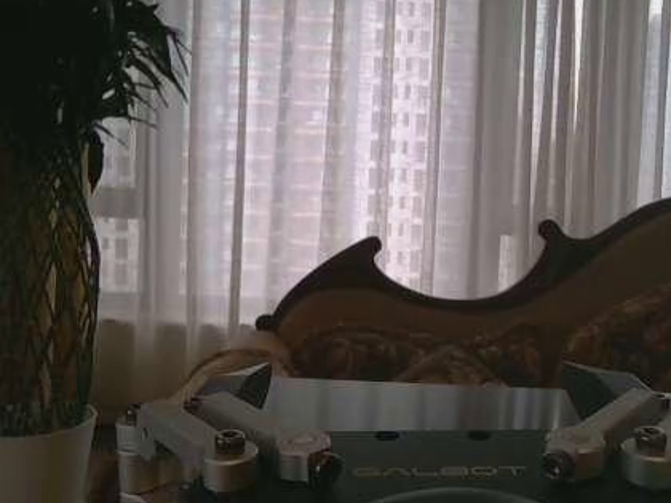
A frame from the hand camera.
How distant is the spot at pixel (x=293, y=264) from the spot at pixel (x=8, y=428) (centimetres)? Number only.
111.0
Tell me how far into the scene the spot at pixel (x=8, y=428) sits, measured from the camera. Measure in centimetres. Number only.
182.3
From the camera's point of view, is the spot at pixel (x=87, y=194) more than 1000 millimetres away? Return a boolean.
True
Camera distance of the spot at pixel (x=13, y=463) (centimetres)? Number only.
175.3
